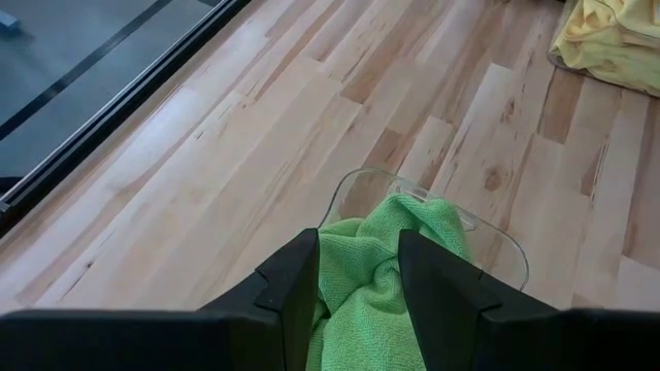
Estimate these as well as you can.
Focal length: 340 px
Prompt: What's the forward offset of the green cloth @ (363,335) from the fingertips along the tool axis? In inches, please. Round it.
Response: 4 in ahead.

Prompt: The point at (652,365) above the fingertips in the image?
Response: No.

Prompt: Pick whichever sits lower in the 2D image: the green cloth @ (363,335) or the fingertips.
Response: The green cloth @ (363,335) is lower in the 2D image.

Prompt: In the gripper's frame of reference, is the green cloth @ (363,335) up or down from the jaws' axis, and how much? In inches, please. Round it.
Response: Shift 5 in down.

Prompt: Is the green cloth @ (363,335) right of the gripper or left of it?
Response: Right.

